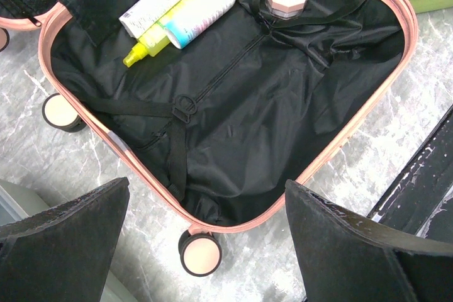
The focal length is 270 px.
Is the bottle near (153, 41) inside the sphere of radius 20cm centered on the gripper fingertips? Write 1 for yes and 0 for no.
0
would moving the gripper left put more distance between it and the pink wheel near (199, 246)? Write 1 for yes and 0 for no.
0
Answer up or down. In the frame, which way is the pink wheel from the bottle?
down
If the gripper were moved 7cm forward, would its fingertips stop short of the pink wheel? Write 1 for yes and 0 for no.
0
